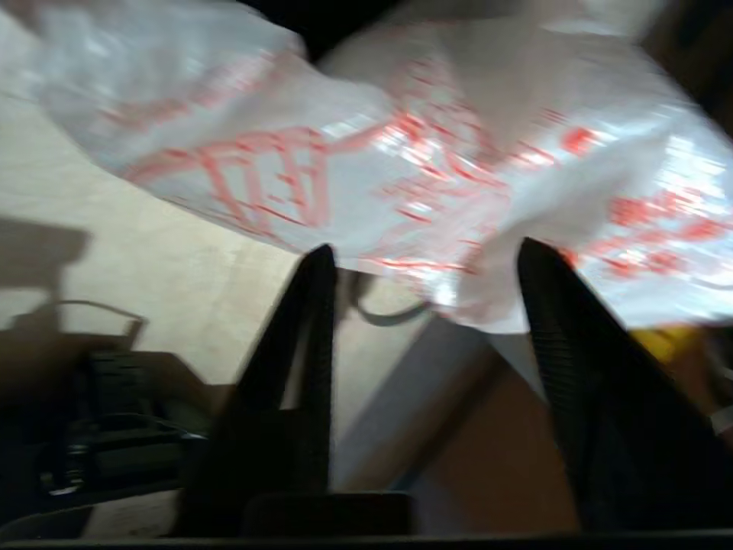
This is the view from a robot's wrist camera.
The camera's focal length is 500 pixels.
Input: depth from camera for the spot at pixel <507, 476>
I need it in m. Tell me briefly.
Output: The spot at pixel <507, 476> lies at roughly 1.226 m from the camera.
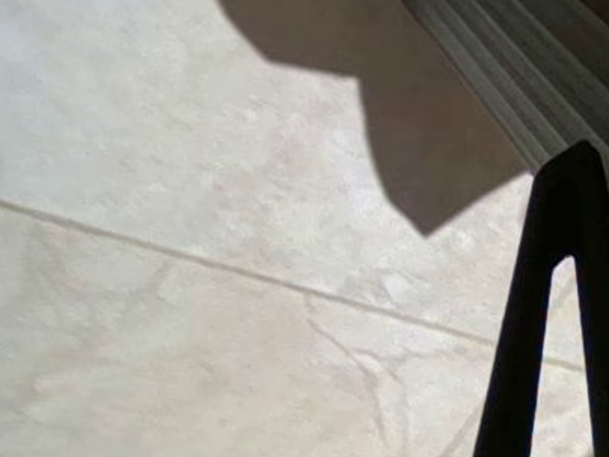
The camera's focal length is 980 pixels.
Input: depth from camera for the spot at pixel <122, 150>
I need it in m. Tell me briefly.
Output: The spot at pixel <122, 150> lies at roughly 0.373 m from the camera.
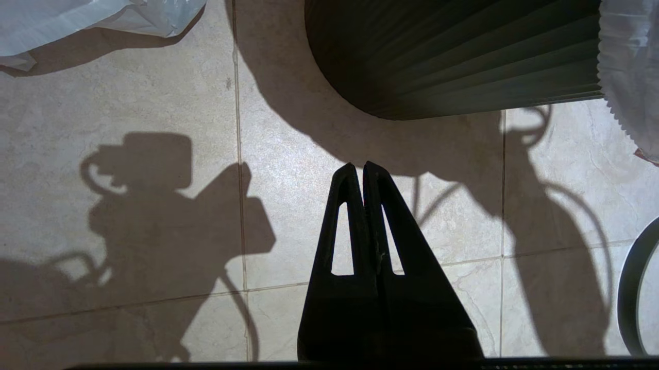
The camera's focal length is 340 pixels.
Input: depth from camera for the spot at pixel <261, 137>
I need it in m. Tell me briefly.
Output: The spot at pixel <261, 137> lies at roughly 0.318 m from the camera.
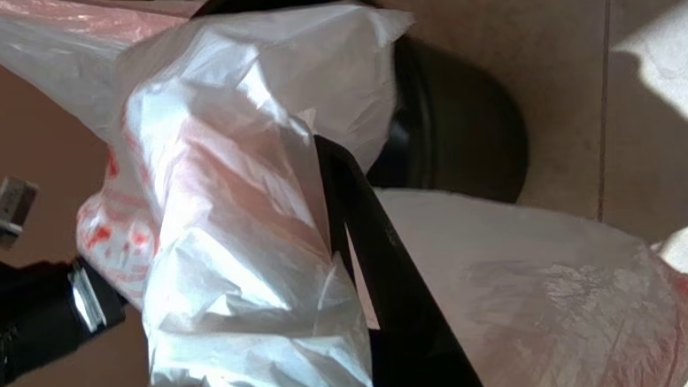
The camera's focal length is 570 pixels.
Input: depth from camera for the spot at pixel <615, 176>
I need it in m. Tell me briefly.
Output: The spot at pixel <615, 176> lies at roughly 0.508 m from the camera.
